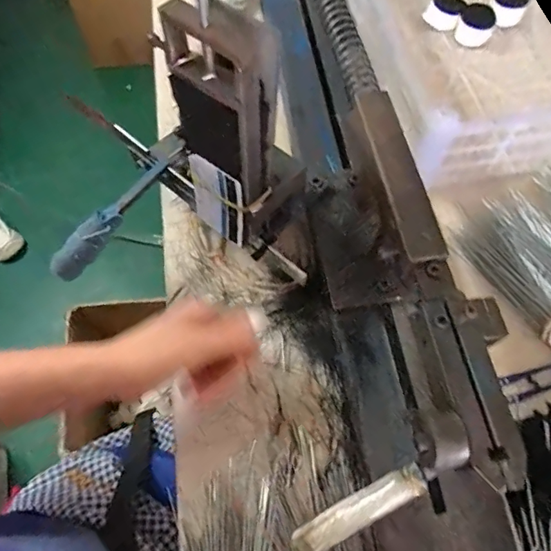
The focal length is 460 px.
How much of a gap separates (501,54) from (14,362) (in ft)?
2.279

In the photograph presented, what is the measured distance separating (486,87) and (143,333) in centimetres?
54.3

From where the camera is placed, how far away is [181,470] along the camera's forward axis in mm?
403

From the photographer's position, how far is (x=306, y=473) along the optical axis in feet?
1.322

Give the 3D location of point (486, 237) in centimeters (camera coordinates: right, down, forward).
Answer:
(23.1, -4.2, 50.3)

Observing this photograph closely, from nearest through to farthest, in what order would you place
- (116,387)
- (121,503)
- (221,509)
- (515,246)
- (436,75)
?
(116,387) < (221,509) < (121,503) < (515,246) < (436,75)

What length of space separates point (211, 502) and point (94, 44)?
4.616 ft

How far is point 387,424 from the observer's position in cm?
39.4

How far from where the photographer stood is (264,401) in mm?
435

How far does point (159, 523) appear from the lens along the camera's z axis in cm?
43.4

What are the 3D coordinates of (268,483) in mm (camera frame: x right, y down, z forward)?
(-6, 180, 398)

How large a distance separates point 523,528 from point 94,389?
343 mm

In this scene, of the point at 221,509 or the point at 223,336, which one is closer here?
the point at 223,336

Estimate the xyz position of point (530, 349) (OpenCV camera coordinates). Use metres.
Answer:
(0.252, 0.074, 0.456)

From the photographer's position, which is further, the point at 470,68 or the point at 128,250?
the point at 128,250

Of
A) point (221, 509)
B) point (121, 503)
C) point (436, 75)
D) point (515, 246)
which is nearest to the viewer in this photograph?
point (221, 509)

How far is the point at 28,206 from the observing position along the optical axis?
1.270 metres

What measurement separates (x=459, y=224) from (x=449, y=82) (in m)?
0.216

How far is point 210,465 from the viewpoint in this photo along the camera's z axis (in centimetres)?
40.6

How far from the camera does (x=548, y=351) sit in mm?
448

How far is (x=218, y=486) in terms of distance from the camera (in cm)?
39.7

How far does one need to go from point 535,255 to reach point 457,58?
310mm

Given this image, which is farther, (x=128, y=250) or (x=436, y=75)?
(x=128, y=250)
